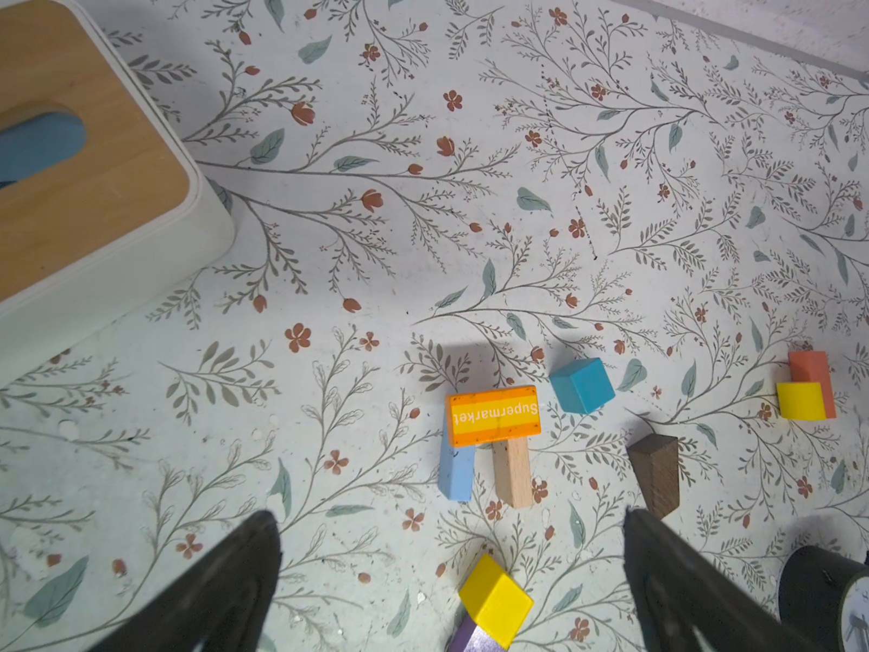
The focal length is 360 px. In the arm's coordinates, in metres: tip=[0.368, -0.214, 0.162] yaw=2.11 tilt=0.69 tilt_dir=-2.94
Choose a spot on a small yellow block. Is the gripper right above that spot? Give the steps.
Small yellow block: pixel (498, 605)
Going straight down, the gripper lands at: (389, 446)
Error right in the picture ~ 0.065 m
Error up in the picture ~ -0.086 m
Picture right, in the arm's axes = (cos(yaw), sin(yaw)) = (cos(2.11), sin(2.11)) = (-0.513, 0.858)
Picture up, in the arm's axes = (-sin(yaw), cos(yaw)) = (-0.858, -0.513)
Move = error right * picture right + error up * picture up = 0.065 * (-0.513, 0.858) + (-0.086) * (-0.858, -0.513) = (0.040, 0.100) m
Goal = tip + move = (0.368, -0.214) + (0.040, 0.100) = (0.408, -0.114) m
Length of the move = sqrt(0.040**2 + 0.100**2) = 0.108 m
Lined up (within 0.02 m)? 0.108 >= 0.02, so no
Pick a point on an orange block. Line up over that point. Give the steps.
Orange block: pixel (810, 368)
Going straight down, the gripper lands at: (389, 446)
Error right in the picture ~ 0.392 m
Error up in the picture ~ 0.054 m
Picture right, in the arm's axes = (cos(yaw), sin(yaw)) = (cos(2.11), sin(2.11)) = (-0.513, 0.858)
Picture up, in the arm's axes = (-sin(yaw), cos(yaw)) = (-0.858, -0.513)
Move = error right * picture right + error up * picture up = 0.392 * (-0.513, 0.858) + 0.054 * (-0.858, -0.513) = (-0.247, 0.309) m
Goal = tip + move = (0.368, -0.214) + (-0.247, 0.309) = (0.121, 0.095) m
Length of the move = sqrt((-0.247)**2 + 0.309**2) = 0.396 m
Lined up before moving (within 0.02 m)? 0.396 >= 0.02, so no
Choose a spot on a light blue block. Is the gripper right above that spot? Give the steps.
Light blue block: pixel (581, 383)
Going straight down, the gripper lands at: (389, 446)
Error right in the picture ~ 0.132 m
Error up in the picture ~ 0.039 m
Picture right, in the arm's axes = (cos(yaw), sin(yaw)) = (cos(2.11), sin(2.11)) = (-0.513, 0.858)
Picture up, in the arm's axes = (-sin(yaw), cos(yaw)) = (-0.858, -0.513)
Move = error right * picture right + error up * picture up = 0.132 * (-0.513, 0.858) + 0.039 * (-0.858, -0.513) = (-0.101, 0.093) m
Goal = tip + move = (0.368, -0.214) + (-0.101, 0.093) = (0.267, -0.121) m
Length of the move = sqrt((-0.101)**2 + 0.093**2) = 0.137 m
Lined up (within 0.02 m)? 0.137 >= 0.02, so no
